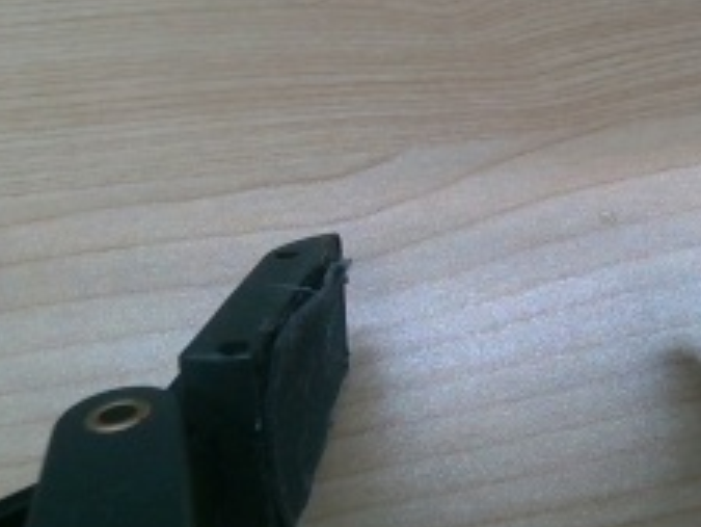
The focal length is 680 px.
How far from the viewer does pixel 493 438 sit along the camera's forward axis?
0.328 ft

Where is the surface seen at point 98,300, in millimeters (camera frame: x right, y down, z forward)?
(-41, 6, 122)

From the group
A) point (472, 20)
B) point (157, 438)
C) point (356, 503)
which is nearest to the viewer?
point (157, 438)

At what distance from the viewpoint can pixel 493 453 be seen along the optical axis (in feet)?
0.325

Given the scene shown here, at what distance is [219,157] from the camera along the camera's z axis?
0.134 metres

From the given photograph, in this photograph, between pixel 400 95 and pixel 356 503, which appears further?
pixel 400 95

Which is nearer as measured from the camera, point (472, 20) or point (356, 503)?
point (356, 503)

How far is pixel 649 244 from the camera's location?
0.365 ft

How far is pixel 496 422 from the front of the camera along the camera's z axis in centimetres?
10.1

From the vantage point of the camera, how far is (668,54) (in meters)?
0.131

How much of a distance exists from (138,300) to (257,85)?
50 millimetres

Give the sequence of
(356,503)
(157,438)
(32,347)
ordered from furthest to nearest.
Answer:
(32,347) > (356,503) > (157,438)

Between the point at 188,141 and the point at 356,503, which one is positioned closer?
the point at 356,503

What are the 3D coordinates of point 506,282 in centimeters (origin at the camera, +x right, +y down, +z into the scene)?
(2.7, 0.3, 11.2)

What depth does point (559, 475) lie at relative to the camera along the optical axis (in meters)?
0.096

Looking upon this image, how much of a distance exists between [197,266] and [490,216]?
52 mm

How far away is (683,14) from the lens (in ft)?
0.447

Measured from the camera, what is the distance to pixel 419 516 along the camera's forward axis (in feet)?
0.317

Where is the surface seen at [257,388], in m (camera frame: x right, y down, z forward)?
(-0.009, 0.012, 0.068)

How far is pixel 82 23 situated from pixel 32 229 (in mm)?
53

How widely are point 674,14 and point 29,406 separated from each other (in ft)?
0.471

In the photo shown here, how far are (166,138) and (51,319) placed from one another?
4.0cm

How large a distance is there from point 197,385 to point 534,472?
0.053 m
